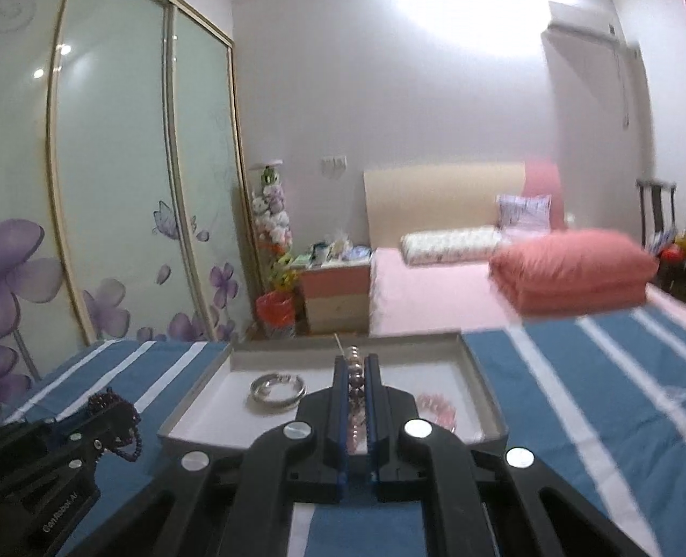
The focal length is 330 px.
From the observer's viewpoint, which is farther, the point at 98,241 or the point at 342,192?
the point at 342,192

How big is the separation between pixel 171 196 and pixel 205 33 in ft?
4.08

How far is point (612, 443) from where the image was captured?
0.20m

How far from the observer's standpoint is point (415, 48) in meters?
1.94

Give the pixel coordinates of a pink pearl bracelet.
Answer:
(355, 373)

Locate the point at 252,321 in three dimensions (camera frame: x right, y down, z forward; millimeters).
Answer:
(-658, 310, 2336)

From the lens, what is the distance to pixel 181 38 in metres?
1.38

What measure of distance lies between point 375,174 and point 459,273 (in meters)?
0.95

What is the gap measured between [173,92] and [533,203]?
2355 mm

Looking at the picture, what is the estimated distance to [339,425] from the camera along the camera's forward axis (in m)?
0.08

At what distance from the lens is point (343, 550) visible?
0.18m

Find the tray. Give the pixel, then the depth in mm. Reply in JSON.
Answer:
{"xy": [486, 391], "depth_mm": 291}

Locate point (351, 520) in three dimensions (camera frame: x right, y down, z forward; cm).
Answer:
(0.4, 18.5, 20.4)

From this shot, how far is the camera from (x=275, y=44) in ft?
6.64

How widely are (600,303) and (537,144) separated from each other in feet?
5.10

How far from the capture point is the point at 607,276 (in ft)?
3.23

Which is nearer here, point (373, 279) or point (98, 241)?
point (98, 241)

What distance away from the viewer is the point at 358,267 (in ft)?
6.79

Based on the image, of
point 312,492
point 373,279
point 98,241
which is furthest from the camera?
point 373,279
